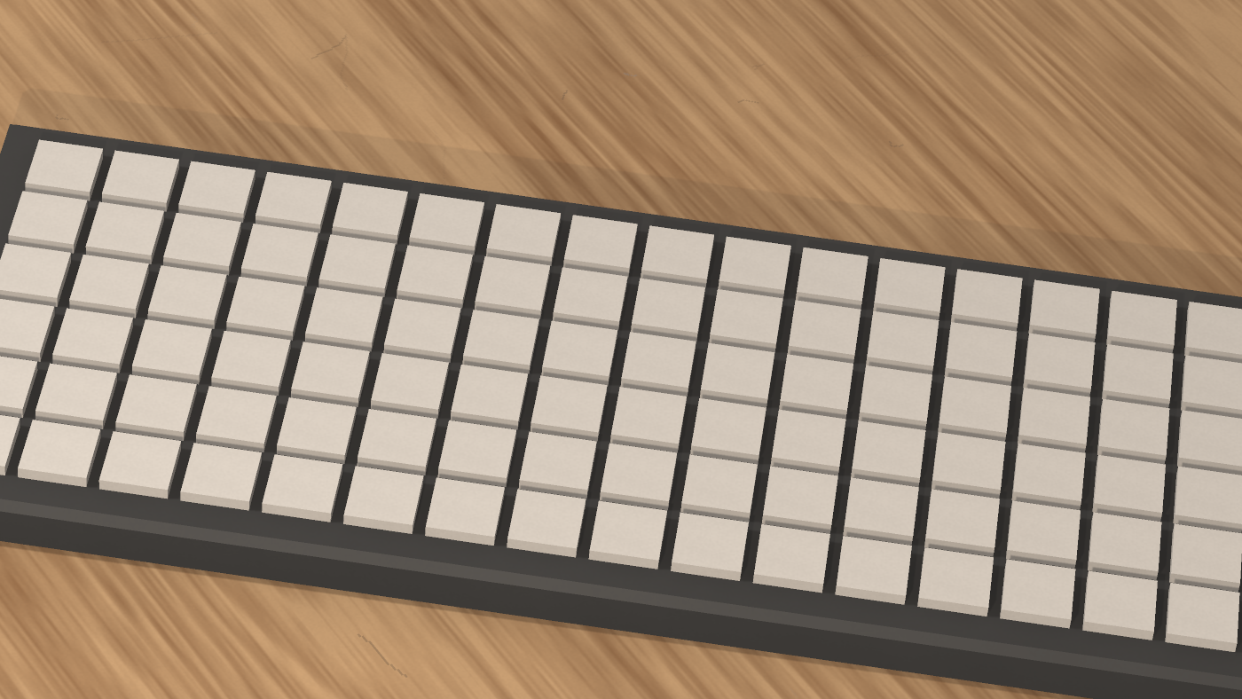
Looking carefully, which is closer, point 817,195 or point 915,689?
point 915,689

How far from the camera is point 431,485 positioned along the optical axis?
44.93 inches

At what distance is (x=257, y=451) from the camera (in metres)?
1.145

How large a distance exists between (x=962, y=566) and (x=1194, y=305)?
110mm

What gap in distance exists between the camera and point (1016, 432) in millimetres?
1167

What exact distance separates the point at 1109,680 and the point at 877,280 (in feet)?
0.426

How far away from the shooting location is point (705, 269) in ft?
3.922

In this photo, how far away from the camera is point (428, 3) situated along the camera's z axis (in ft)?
4.216

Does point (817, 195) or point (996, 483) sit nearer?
point (996, 483)

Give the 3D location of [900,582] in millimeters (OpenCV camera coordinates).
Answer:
(64, 53, 1126)

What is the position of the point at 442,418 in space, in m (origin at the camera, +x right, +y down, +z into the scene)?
(-0.042, 0.016, 1.157)

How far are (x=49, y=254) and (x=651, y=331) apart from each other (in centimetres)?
14.6

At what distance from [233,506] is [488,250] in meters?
0.105

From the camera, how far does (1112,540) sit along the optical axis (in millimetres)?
1140

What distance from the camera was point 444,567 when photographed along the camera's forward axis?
3.688ft

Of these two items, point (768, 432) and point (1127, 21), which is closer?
point (768, 432)

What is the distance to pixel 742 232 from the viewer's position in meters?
1.210

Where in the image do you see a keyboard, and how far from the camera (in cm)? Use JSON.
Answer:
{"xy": [620, 420], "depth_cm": 115.7}
